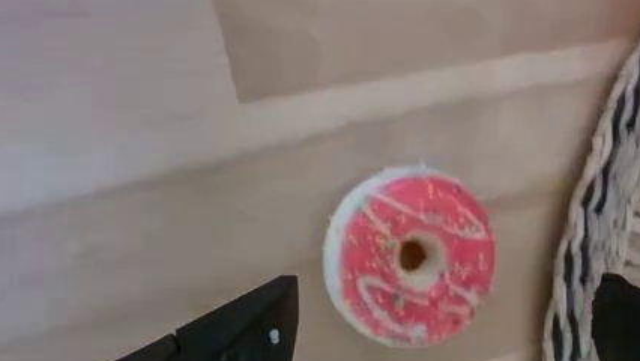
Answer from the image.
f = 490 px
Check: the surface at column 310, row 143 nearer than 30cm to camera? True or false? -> true
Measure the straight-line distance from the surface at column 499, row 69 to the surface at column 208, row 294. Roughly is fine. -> 11cm
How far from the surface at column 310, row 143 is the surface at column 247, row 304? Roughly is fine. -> 6cm
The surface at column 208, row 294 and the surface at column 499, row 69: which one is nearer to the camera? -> the surface at column 208, row 294
